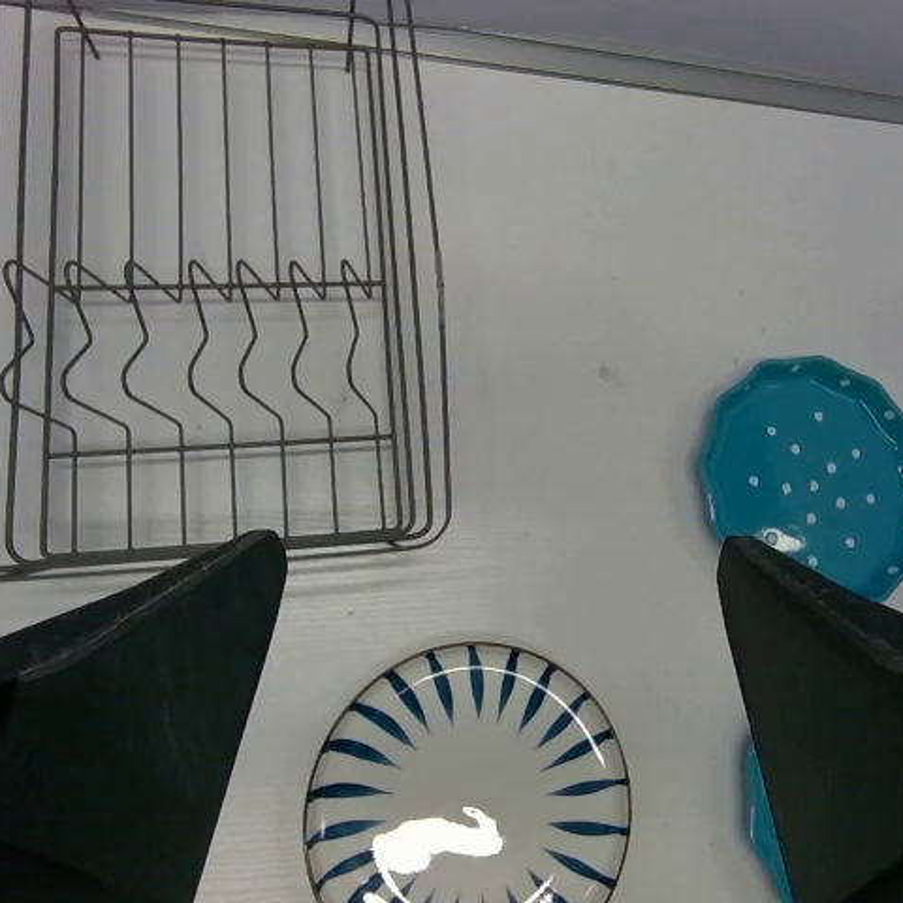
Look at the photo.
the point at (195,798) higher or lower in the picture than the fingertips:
lower
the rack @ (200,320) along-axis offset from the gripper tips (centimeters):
30.1
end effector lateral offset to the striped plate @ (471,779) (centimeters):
left 3.2
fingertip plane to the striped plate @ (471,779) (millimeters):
58
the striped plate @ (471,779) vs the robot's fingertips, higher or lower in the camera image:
lower
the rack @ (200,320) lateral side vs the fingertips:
left
